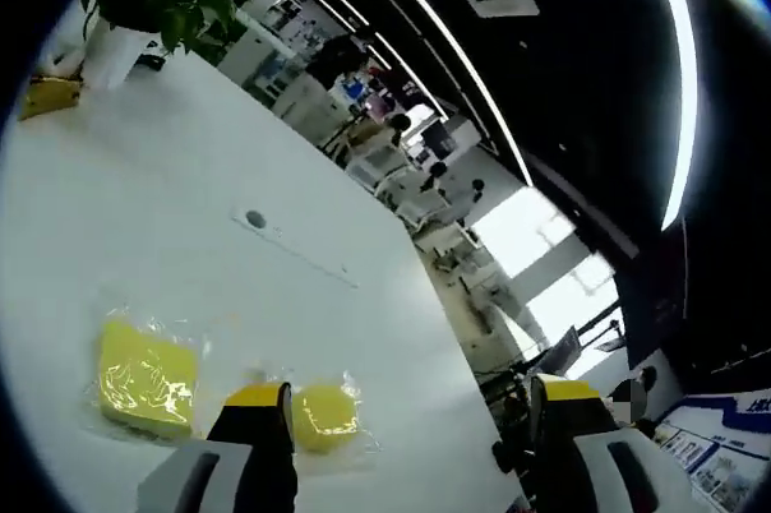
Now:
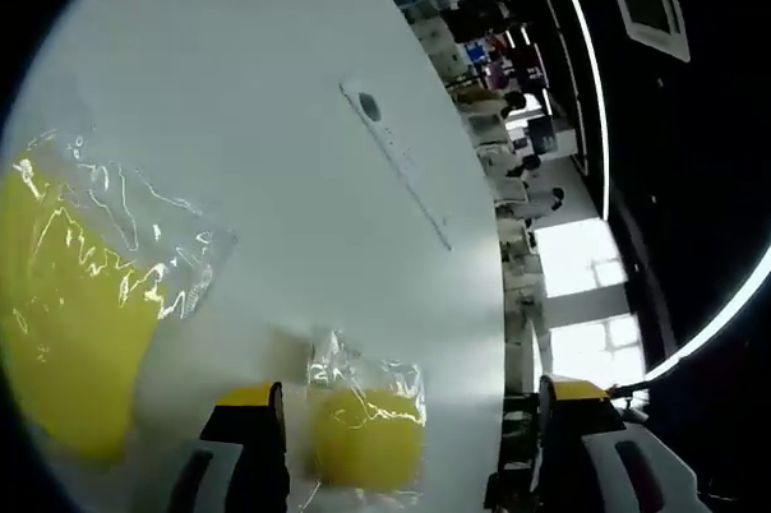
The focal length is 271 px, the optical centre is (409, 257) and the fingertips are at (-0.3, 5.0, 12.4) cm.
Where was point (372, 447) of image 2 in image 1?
[314, 432]
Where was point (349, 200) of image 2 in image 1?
[264, 289]
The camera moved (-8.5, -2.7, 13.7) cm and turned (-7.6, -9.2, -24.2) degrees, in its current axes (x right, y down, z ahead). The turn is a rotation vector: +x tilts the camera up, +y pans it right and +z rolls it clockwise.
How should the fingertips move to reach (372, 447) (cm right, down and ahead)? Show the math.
Same point in image 1: (314, 432)
Lens distortion: too large to triangulate
Depth by eye ≈ 13.0 cm
Right of the camera ≈ -2.2 cm
Down from the camera ≈ 11.2 cm
Offset = (right, down, depth) - fingertips = (-2.2, 11.2, 13.0) - (-0.3, 5.0, 12.4) = (-1.9, 6.2, 0.6) cm
If I closed now, would that point be between the fingertips? no
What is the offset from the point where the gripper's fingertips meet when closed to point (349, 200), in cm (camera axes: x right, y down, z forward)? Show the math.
Same point in image 1: (264, 289)
Lens distortion: too large to triangulate
Depth by eye ≈ 22.1 cm
Right of the camera ≈ -5.1 cm
Down from the camera ≈ -4.8 cm
Offset = (right, down, depth) - fingertips = (-5.1, -4.8, 22.1) - (-0.3, 5.0, 12.4) = (-4.8, -9.8, 9.7) cm
If I closed now, would that point be between the fingertips? no
